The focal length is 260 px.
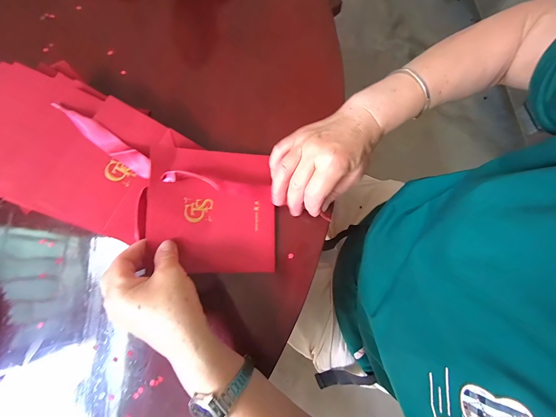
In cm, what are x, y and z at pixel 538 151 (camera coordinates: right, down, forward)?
(20.7, -4.6, 20.7)

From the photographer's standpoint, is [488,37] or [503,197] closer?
[503,197]

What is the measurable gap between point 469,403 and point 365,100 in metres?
0.27

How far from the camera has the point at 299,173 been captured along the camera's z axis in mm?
262

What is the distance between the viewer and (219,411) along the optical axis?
0.646 ft

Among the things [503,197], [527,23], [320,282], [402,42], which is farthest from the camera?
[402,42]

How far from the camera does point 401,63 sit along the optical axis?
4.444 feet

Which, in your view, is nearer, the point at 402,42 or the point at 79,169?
the point at 79,169

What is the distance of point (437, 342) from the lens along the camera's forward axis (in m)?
0.21

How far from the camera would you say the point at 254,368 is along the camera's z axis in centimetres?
25.6

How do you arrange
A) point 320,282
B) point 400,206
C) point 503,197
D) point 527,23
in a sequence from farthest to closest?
point 320,282 → point 400,206 → point 527,23 → point 503,197

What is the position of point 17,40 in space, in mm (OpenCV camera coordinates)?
(-390, -252, 390)

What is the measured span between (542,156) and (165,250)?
1.109 ft

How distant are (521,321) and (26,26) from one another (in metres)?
0.68

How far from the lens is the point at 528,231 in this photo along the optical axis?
18.6cm

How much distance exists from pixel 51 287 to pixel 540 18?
0.76 metres

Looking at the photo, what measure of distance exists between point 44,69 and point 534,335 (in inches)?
20.88

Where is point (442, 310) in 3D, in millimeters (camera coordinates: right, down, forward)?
(138, 85, 219)

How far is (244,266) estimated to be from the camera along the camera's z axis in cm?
29.0

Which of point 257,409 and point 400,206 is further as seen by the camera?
point 400,206

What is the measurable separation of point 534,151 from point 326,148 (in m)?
0.17

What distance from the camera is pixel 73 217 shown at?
27.3 centimetres

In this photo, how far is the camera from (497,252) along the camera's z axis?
7.84 inches
